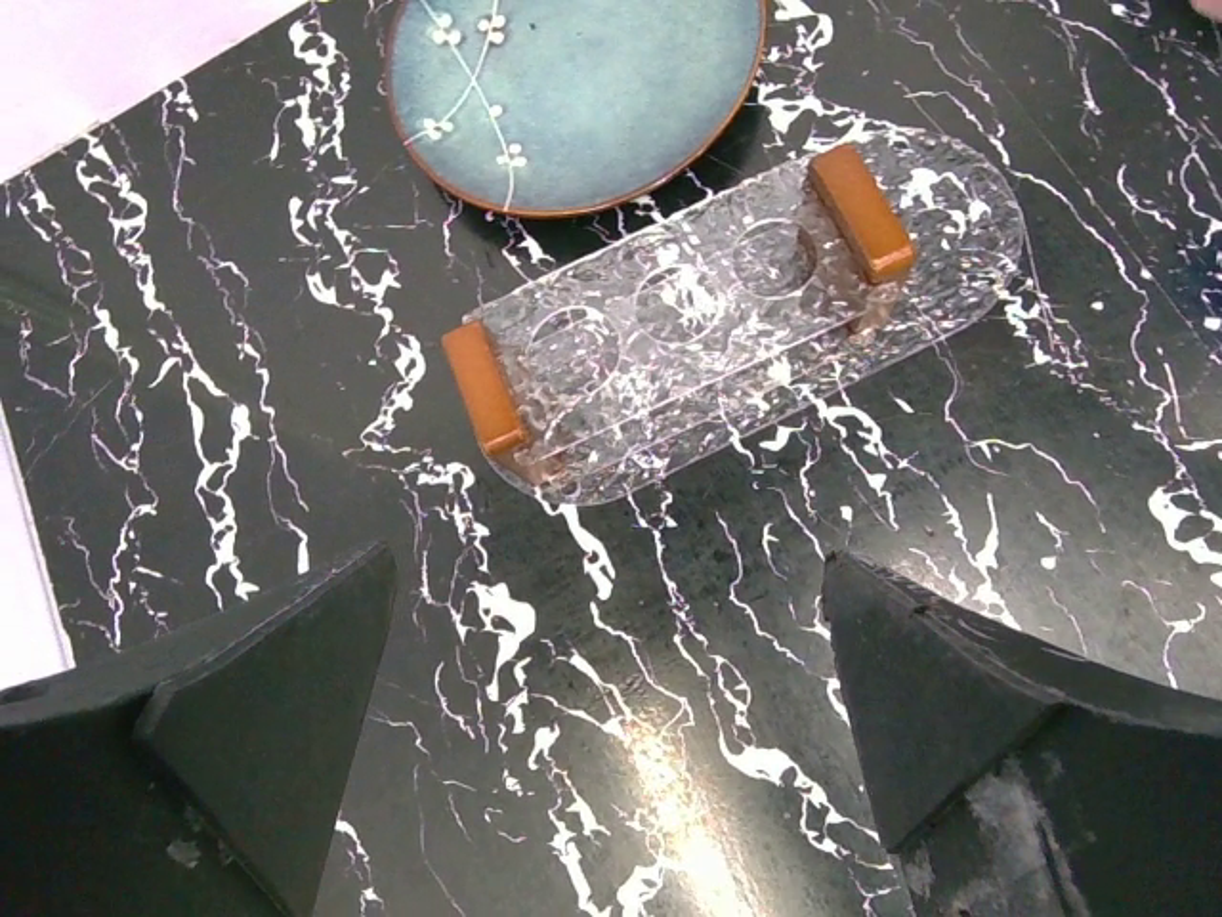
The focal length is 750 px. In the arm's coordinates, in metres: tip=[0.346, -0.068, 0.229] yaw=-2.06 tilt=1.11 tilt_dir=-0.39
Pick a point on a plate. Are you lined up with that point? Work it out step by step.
Plate: pixel (537, 106)
Spot straight below the gripper: (690, 609)
Gap right in the image ≈ -0.082 m
Gap up in the image ≈ 0.278 m
Image right, in the arm's axes = (cos(yaw), sin(yaw)) = (cos(-2.06), sin(-2.06)) = (-0.470, -0.883)
Image up, in the arm's axes = (-sin(yaw), cos(yaw)) = (0.883, -0.470)
Move = gap right × image right + gap up × image up = -0.082 × (-0.470, -0.883) + 0.278 × (0.883, -0.470) = (0.284, -0.058) m
Goal = tip + move = (0.346, -0.068) + (0.284, -0.058) = (0.630, -0.126) m
Distance to move = √(0.284² + (-0.058)²) = 0.290 m
Lined up (within 0.02 m)? 0.290 ≥ 0.02, so no
